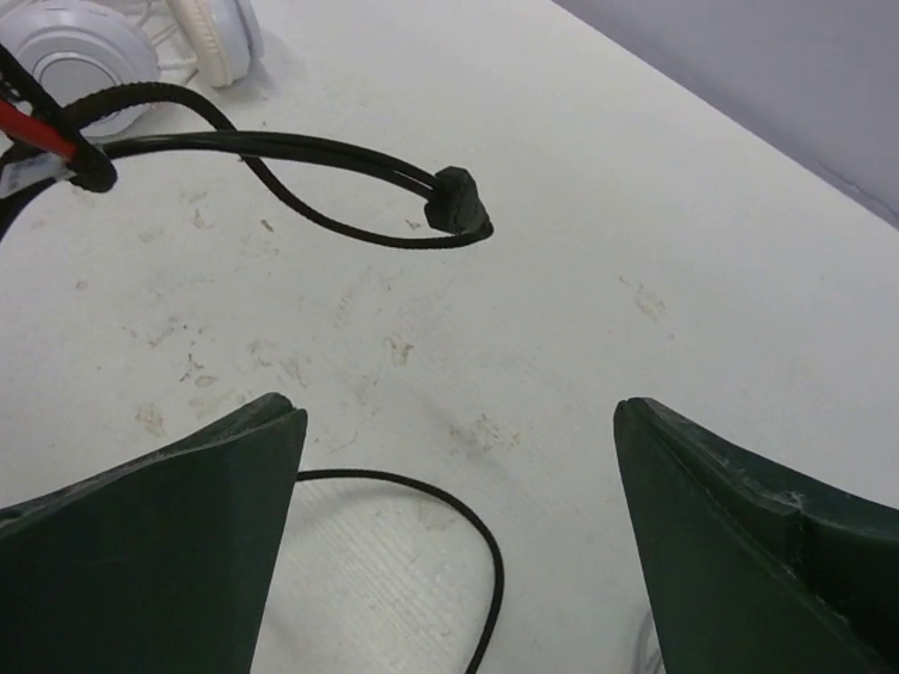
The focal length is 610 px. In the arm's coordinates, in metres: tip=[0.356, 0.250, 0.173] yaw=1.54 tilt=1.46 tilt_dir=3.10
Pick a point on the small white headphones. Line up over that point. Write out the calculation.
Small white headphones: pixel (86, 45)
Going straight down, the gripper lands at: (422, 569)
Offset right in the picture ≈ -0.215 m
Offset up in the picture ≈ 0.275 m
Picture right, in the arm's axes = (cos(yaw), sin(yaw)) = (cos(1.54), sin(1.54)) = (0.031, 1.000)
Picture up, in the arm's axes = (-sin(yaw), cos(yaw)) = (-1.000, 0.031)
Move = offset right × picture right + offset up × picture up = -0.215 × (0.031, 1.000) + 0.275 × (-1.000, 0.031) = (-0.282, -0.206) m
Goal = tip + move = (0.356, 0.250) + (-0.282, -0.206) = (0.074, 0.044) m
Distance to move = √((-0.282)² + (-0.206)²) = 0.349 m
Lined up to begin with (within 0.02 m)? 0.349 ≥ 0.02, so no
